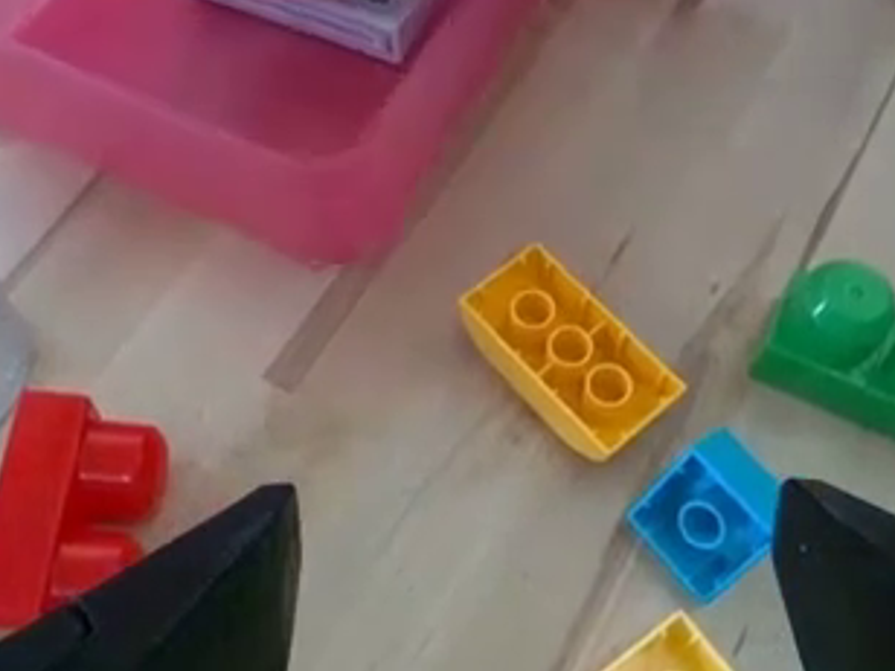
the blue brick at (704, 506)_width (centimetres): 3.7
